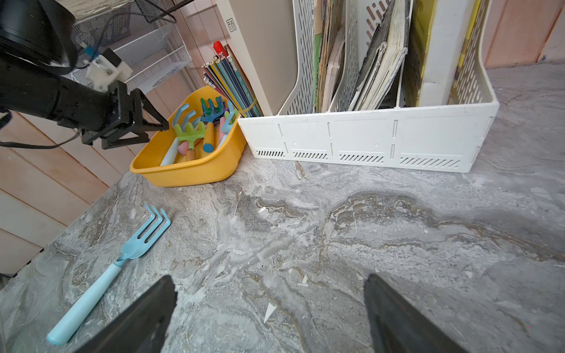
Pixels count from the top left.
Range to the point at (244, 214)?
Answer:
Around 33.2 cm.
What's the distance to the point at (331, 309) from the camera position?
Answer:
Around 20.7 cm.
Tell me how far into the scene the point at (356, 25) sits, measured from the camera.
Answer:
Around 37.9 cm.
how far between the point at (400, 302) and the point at (426, 315)
Answer:
Around 16.2 cm.
Find the difference in distance from the camera, the point at (496, 236) versus the point at (400, 302).
Answer:
Around 12.7 cm.
From the camera, how far is the point at (426, 315)?
Answer:
Around 18.0 cm.
If you measured straight from the point at (317, 18) to the point at (496, 236) with a ruler, what would you get?
Answer:
Around 29.4 cm.
